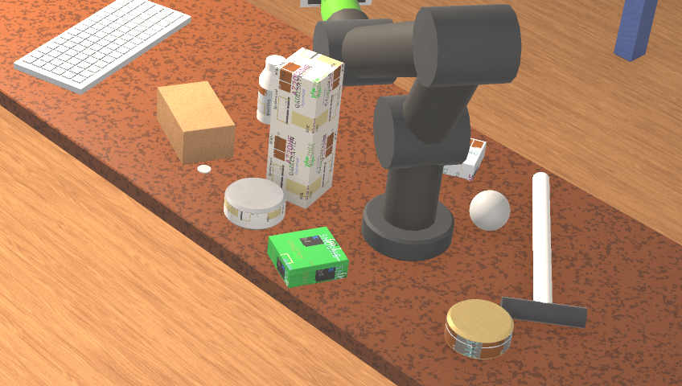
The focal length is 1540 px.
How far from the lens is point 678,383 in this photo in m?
1.919

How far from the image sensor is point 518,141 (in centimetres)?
359.9

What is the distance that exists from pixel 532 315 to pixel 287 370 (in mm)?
956

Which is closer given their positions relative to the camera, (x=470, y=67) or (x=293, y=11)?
(x=470, y=67)

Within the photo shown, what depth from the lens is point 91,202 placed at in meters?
3.241

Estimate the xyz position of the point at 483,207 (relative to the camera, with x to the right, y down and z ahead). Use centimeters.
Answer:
(19.7, 1.9, 212.2)

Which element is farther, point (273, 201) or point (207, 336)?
point (207, 336)

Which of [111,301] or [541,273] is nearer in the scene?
[541,273]

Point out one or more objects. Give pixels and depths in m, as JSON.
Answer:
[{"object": "keyboard", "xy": [102, 44], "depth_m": 2.455}]

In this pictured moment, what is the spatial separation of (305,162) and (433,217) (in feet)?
0.631

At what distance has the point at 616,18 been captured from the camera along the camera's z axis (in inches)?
164.24

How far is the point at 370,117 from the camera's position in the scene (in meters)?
2.380

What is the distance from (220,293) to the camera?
3.025 m

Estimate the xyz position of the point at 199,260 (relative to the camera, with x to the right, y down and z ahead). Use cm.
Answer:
(-28.7, 13.7, 310.7)

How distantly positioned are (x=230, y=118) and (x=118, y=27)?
14.89 inches

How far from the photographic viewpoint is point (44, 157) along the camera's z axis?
132.45 inches

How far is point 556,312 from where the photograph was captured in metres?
1.978

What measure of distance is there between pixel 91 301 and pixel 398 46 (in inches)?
48.03
